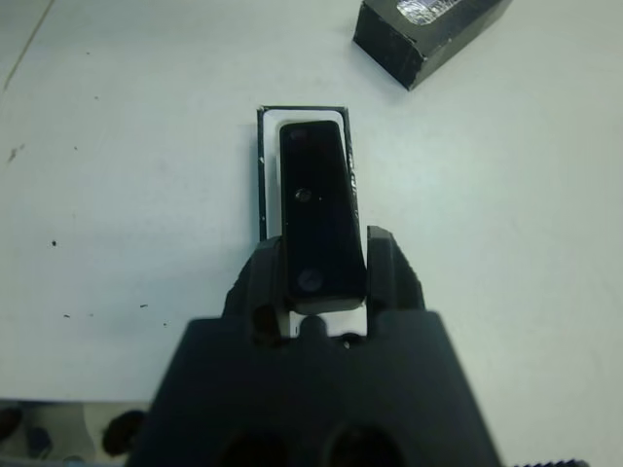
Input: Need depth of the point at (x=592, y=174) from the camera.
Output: Roughly 0.19 metres.
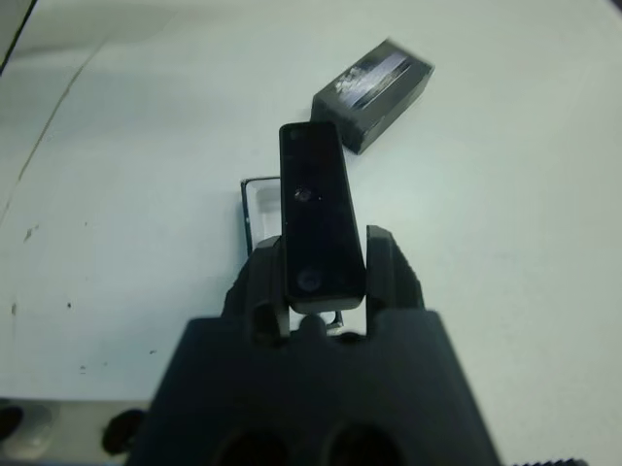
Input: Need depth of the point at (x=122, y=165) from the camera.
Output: Roughly 0.21 metres.
